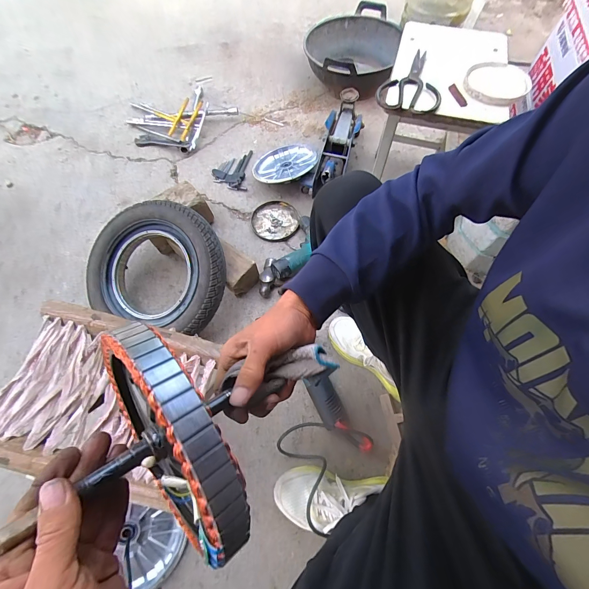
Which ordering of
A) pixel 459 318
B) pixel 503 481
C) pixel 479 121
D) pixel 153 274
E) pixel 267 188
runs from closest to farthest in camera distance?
pixel 503 481 < pixel 459 318 < pixel 479 121 < pixel 153 274 < pixel 267 188

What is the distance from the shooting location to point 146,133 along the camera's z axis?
41.66 inches

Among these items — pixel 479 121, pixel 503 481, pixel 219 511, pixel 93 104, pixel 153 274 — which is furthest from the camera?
pixel 93 104

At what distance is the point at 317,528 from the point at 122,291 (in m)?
0.675

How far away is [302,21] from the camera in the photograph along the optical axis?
1439 millimetres

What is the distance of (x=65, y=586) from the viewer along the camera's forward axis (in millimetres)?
169

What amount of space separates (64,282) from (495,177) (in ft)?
3.286

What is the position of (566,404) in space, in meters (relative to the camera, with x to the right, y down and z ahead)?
(0.184, 0.074, 0.206)

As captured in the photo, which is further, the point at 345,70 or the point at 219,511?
the point at 345,70

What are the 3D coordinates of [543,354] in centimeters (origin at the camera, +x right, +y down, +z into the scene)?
(19.0, 4.6, 23.2)

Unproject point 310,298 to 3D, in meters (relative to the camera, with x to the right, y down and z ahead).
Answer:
(0.018, 0.005, 0.342)

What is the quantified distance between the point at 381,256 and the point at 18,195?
4.030 ft

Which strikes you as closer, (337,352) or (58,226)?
(337,352)

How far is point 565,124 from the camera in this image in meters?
0.208

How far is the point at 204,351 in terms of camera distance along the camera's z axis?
1.493 feet

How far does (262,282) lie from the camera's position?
0.799 meters

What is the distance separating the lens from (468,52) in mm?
680

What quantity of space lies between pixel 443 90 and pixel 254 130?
2.155ft

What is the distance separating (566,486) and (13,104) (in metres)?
1.798

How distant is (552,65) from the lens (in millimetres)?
628

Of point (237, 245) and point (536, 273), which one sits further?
point (237, 245)

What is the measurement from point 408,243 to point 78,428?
0.503 m

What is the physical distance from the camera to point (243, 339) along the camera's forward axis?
1.003ft
